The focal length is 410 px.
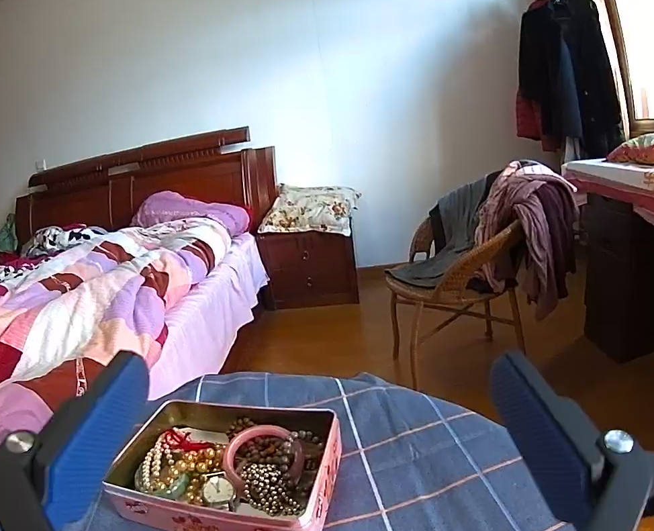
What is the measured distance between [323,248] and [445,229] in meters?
0.847

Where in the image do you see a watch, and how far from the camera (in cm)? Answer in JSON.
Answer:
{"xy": [219, 491], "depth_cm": 33.5}

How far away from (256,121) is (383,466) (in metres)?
2.454

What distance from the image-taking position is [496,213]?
3.757ft

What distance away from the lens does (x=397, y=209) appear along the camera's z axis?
8.616ft

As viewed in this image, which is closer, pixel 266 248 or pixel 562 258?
pixel 562 258

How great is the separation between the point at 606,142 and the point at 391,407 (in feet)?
6.741

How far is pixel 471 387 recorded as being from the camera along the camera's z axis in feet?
4.682

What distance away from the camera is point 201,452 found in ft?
1.239

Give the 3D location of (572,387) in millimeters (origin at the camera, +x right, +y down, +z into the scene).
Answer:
(899, 459, 1273)

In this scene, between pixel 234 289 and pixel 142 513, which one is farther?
pixel 234 289

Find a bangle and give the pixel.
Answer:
(261, 441)

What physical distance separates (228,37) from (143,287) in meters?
1.996

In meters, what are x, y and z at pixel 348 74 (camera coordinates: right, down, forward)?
(0.140, -1.202, 2.408)

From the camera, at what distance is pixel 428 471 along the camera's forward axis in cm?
34.6

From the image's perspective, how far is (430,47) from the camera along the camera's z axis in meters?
2.342

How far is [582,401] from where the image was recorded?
118.7cm

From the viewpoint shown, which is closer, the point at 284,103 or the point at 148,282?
the point at 148,282

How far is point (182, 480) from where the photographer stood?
13.76 inches

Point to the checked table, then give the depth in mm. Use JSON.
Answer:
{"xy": [429, 518], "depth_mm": 292}
